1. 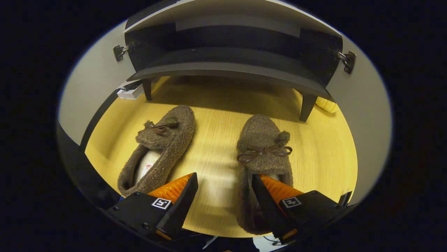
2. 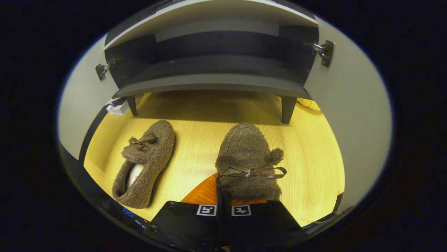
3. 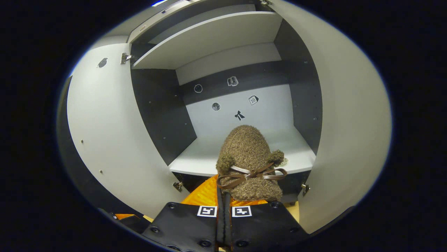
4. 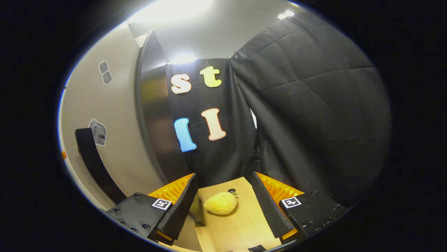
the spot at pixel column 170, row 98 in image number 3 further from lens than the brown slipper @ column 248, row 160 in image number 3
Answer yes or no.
yes
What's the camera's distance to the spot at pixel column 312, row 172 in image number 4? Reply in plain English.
The camera sees the spot at pixel column 312, row 172 in image number 4 at a depth of 46.9 centimetres.
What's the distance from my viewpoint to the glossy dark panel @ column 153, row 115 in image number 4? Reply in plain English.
Along the camera's viewing axis, the glossy dark panel @ column 153, row 115 in image number 4 is 30.5 centimetres out.
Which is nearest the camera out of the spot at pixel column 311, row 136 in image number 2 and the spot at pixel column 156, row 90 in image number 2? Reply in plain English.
When the spot at pixel column 311, row 136 in image number 2 and the spot at pixel column 156, row 90 in image number 2 are compared by distance to the camera, the closer is the spot at pixel column 156, row 90 in image number 2.
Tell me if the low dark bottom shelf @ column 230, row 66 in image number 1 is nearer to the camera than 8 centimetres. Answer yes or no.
no
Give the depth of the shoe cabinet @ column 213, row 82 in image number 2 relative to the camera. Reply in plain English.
The shoe cabinet @ column 213, row 82 in image number 2 has a depth from the camera of 17.3 centimetres.
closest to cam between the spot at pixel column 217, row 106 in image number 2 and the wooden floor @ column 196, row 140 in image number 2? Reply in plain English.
Of the spot at pixel column 217, row 106 in image number 2 and the wooden floor @ column 196, row 140 in image number 2, the lower depth value goes to the wooden floor @ column 196, row 140 in image number 2.
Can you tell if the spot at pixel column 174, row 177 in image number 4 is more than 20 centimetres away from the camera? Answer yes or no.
yes
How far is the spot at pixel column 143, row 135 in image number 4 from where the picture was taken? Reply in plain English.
The distance between the lens and the spot at pixel column 143, row 135 in image number 4 is 23.6 centimetres.
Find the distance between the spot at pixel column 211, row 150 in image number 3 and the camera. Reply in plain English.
The range from the camera to the spot at pixel column 211, row 150 in image number 3 is 41.4 centimetres.
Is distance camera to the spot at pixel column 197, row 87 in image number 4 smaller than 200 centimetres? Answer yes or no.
yes
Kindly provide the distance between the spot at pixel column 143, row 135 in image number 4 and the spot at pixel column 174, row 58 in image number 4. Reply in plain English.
Between the spot at pixel column 143, row 135 in image number 4 and the spot at pixel column 174, row 58 in image number 4, the distance is 124.4 centimetres.
